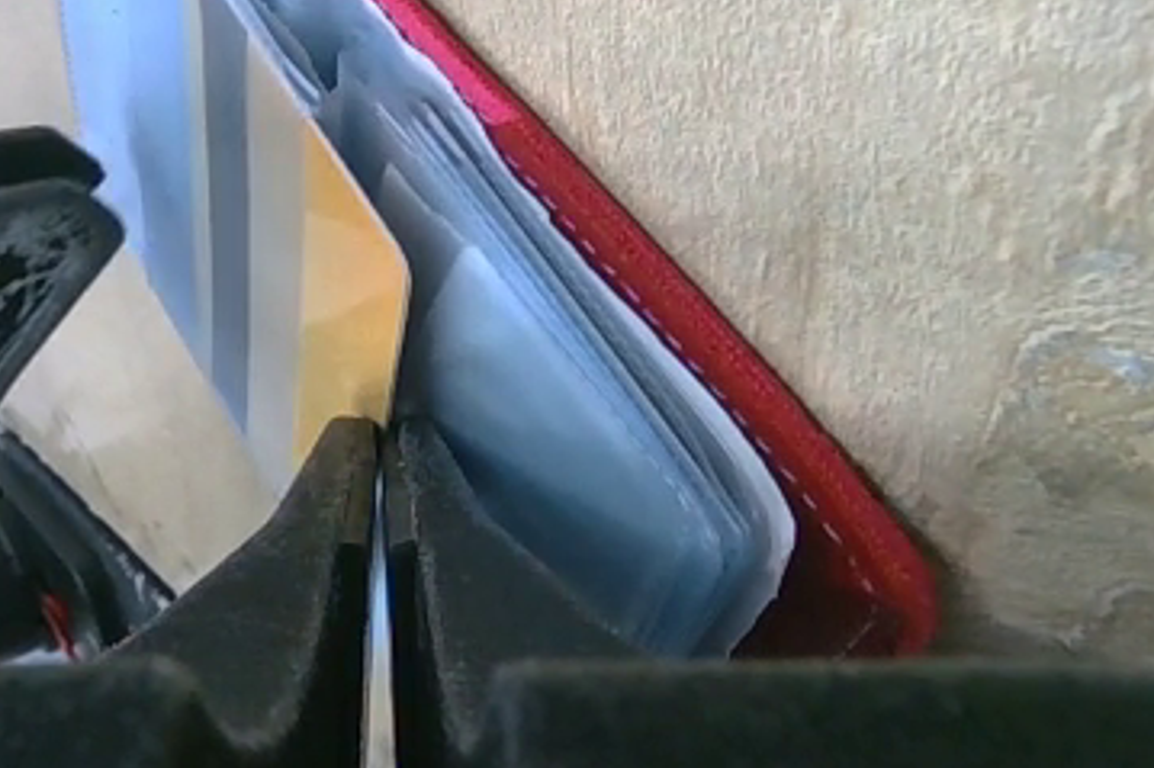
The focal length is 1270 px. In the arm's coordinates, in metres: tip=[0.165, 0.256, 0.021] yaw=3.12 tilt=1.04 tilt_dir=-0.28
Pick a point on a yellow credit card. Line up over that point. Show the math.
Yellow credit card: pixel (300, 277)
Spot straight below the gripper: (469, 406)
Gap right in the image ≈ -0.018 m
Gap up in the image ≈ 0.014 m
Image right, in the arm's axes = (cos(yaw), sin(yaw)) = (cos(3.12), sin(3.12)) = (-1.000, 0.022)
Image up, in the arm's axes = (-sin(yaw), cos(yaw)) = (-0.022, -1.000)
Move = gap right × image right + gap up × image up = -0.018 × (-1.000, 0.022) + 0.014 × (-0.022, -1.000) = (0.018, -0.014) m
New position = tip + move = (0.165, 0.256) + (0.018, -0.014) = (0.183, 0.242) m
Distance to move = √(0.018² + (-0.014)²) = 0.023 m
Lined up already (within 0.02 m)? 0.023 ≥ 0.02, so no
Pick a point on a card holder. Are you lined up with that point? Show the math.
Card holder: pixel (859, 589)
Spot straight below the gripper: (469, 406)
Gap right in the image ≈ 0.056 m
Gap up in the image ≈ 0.026 m, after correcting for the viewing angle (in raw pixels, the point is below the landing spot)
Image right, in the arm's axes = (cos(yaw), sin(yaw)) = (cos(3.12), sin(3.12)) = (-1.000, 0.022)
Image up, in the arm's axes = (-sin(yaw), cos(yaw)) = (-0.022, -1.000)
Move = gap right × image right + gap up × image up = 0.056 × (-1.000, 0.022) + 0.026 × (-0.022, -1.000) = (-0.057, -0.025) m
New position = tip + move = (0.165, 0.256) + (-0.057, -0.025) = (0.108, 0.231) m
Distance to move = √((-0.057)² + (-0.025)²) = 0.062 m
Lined up (within 0.02 m)? 0.062 ≥ 0.02, so no
